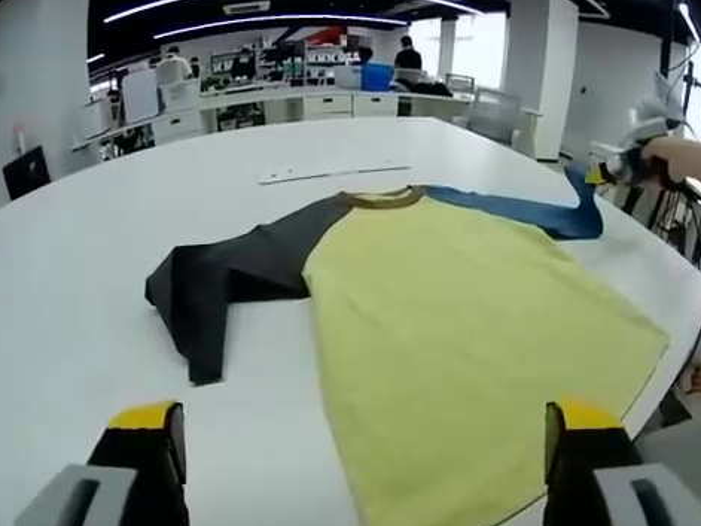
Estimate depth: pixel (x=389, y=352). 23.2 centimetres
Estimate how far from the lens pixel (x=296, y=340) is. 24.9 centimetres
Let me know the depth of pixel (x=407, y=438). 17.4 centimetres
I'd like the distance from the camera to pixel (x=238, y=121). 410.0 centimetres
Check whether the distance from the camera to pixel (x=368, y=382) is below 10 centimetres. no
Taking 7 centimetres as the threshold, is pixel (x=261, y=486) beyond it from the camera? yes
